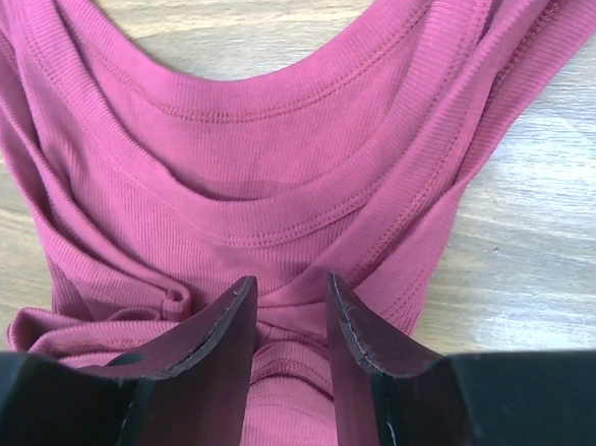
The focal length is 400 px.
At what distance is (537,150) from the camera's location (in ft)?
0.486

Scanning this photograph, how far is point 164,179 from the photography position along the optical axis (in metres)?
0.184

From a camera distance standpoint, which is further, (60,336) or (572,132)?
(60,336)

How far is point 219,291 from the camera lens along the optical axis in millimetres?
192

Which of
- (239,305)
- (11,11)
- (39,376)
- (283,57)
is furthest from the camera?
(11,11)

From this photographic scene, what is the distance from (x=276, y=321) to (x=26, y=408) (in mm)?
151

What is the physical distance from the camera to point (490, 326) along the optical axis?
6.40 inches

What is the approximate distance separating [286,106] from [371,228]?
0.205 feet

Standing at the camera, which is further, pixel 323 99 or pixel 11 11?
pixel 11 11

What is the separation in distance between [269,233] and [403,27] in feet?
0.316

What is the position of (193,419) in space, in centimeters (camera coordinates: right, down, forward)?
(-1.7, 3.2, 6.5)

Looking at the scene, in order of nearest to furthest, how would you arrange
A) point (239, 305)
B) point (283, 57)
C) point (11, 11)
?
point (239, 305)
point (283, 57)
point (11, 11)

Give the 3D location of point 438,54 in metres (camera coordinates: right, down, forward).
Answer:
(0.050, -0.060, 0.141)

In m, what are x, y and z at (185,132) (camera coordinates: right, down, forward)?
(-0.050, -0.040, 0.181)

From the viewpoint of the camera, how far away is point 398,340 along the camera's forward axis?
0.084 meters

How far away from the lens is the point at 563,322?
0.507 feet

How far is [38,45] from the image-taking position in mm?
187

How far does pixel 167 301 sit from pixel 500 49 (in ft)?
0.563

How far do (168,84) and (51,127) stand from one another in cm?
6.4

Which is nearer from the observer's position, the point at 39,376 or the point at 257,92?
the point at 39,376

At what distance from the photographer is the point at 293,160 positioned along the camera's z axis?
0.570 feet

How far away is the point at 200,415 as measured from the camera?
2.76 inches

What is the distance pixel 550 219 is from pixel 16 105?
0.243 meters
